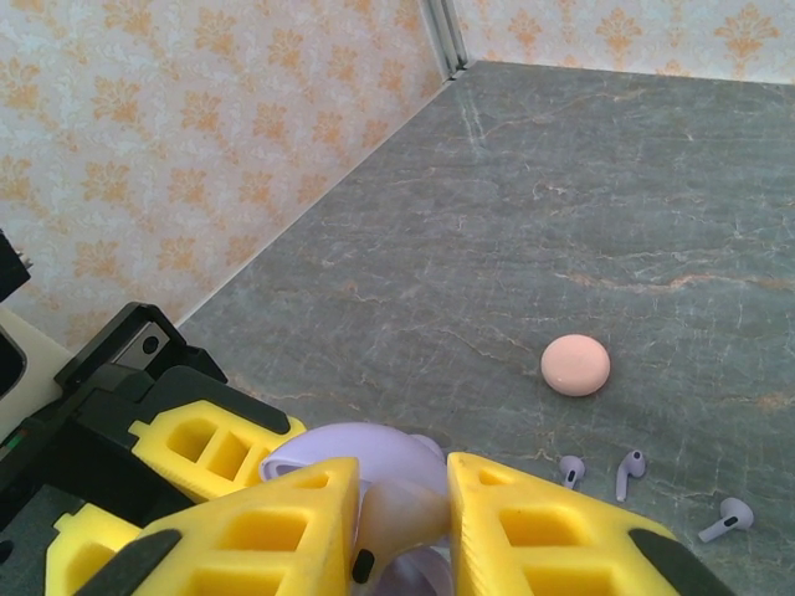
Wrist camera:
1. If a hand at the photo's centre retreats from the round pink disc, does it go right or left?
left
2. Should someone behind the camera, looking the same way, grab the round pink disc with their right or left hand if they want to reach across their body?
left
3. If this photo were cut into a left photo and a right photo, which one, left or right, would the lilac earbud at [634, 466] mostly be missing from?
left
